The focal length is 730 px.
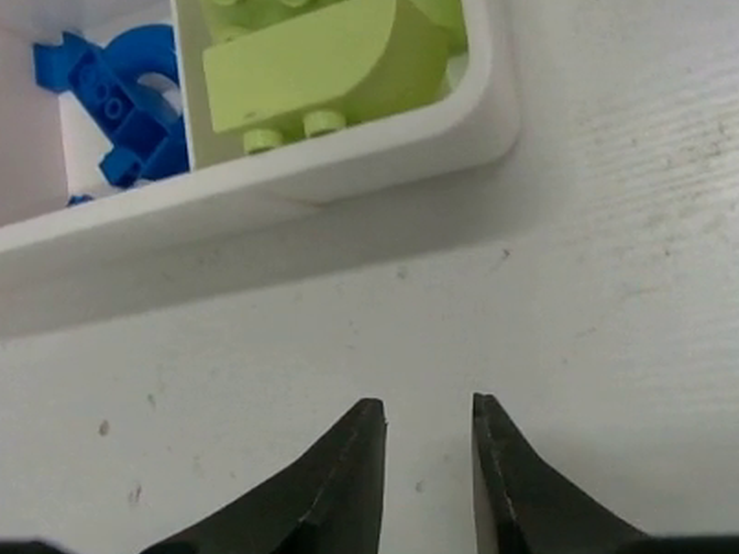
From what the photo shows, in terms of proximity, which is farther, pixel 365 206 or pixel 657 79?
pixel 365 206

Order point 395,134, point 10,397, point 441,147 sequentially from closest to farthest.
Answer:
1. point 395,134
2. point 441,147
3. point 10,397

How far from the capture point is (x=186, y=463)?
251mm

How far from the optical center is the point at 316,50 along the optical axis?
0.15 metres

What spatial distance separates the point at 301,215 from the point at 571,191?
0.08m

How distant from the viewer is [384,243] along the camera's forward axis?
22.1cm

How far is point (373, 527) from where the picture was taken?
0.13 meters

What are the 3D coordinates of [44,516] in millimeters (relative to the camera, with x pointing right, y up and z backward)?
(-121, -90, -280)

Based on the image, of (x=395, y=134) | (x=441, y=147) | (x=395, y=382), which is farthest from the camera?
(x=395, y=382)

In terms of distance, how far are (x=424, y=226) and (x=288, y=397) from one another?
7.0 centimetres

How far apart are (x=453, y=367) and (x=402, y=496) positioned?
0.138 ft

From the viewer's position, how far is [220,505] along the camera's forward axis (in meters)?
0.24

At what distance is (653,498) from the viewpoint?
18.0 cm

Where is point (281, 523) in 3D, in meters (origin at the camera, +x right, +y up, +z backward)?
(-0.010, -0.028, -0.083)

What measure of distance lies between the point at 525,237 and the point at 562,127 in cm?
3.2

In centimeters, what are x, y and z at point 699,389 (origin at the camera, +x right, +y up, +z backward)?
(8.5, -2.9, -17.7)

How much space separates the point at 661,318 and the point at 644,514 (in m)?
0.05

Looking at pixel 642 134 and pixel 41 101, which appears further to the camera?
pixel 41 101

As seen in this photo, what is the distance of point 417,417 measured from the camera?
0.21 metres

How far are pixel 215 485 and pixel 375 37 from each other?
0.527 feet

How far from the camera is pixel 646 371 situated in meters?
0.18

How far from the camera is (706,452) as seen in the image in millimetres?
175
